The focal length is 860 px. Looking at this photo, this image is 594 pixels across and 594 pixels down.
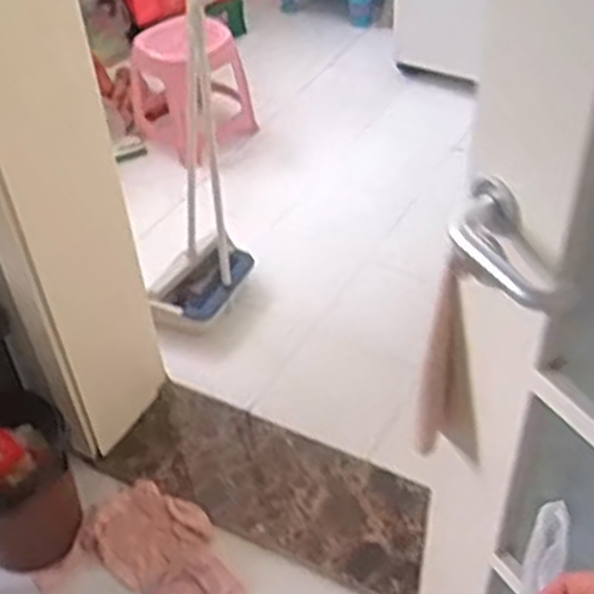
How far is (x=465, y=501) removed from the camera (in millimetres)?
1101

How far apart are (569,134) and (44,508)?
1347mm

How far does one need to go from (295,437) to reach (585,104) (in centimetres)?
140.7

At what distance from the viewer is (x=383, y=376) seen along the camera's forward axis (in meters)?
2.109

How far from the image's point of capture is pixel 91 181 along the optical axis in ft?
5.218

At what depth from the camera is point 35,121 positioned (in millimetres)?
1431

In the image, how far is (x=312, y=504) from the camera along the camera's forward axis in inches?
71.20

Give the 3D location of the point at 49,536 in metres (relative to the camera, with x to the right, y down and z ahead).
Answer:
(-0.486, 0.475, 1.697)

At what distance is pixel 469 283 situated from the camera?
2.923ft

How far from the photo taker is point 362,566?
1.681m

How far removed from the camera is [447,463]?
1.090m

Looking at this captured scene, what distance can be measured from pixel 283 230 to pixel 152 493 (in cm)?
94.8

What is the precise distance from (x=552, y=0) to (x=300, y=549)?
1331mm

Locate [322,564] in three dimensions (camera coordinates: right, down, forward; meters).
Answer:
(0.052, 0.538, 1.692)

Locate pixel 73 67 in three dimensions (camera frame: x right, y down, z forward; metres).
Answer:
(-0.368, -0.377, 1.498)

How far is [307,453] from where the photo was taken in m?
1.926
